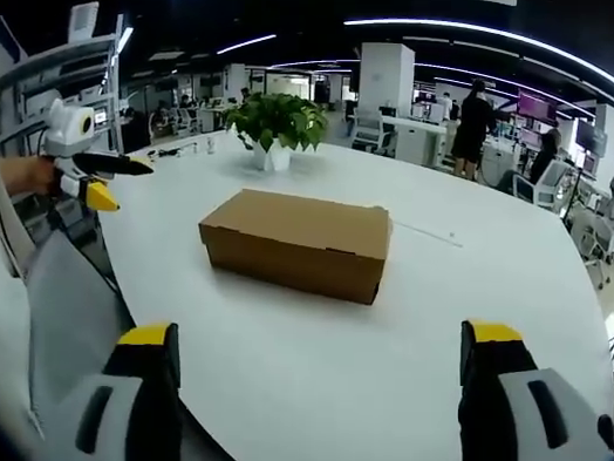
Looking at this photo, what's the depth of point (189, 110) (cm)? It's roughly 513.4 centimeters from the lens.
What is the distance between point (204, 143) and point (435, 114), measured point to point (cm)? About 510.0 centimeters.
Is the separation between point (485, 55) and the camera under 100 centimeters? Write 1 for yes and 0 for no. 0
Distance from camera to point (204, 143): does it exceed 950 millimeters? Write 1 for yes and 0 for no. 1
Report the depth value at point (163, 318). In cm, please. Its depth is about 31.6 centimeters.
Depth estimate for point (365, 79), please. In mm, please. Its depth is about 4938 millimeters.
